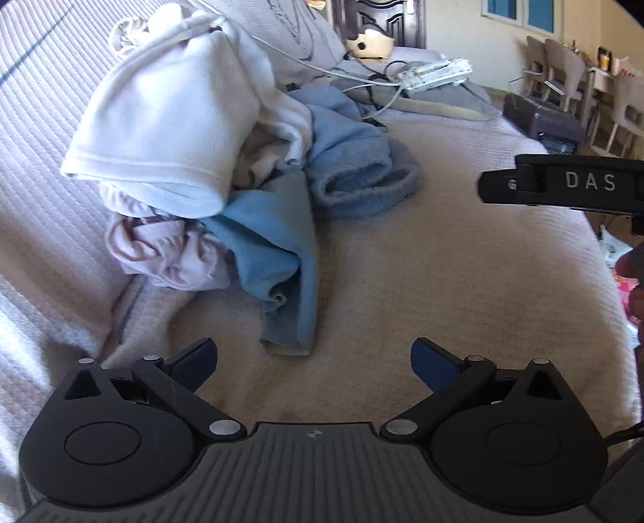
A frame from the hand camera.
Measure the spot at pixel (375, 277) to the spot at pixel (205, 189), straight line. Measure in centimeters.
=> ~16.8 centimeters
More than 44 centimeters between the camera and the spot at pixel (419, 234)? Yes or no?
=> no
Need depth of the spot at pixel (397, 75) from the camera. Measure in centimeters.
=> 55.7 centimeters or so.
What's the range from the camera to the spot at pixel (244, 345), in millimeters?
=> I'd say 247 millimeters.
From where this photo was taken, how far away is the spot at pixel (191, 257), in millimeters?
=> 236 millimeters.
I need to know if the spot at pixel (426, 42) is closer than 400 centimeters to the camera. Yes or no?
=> yes
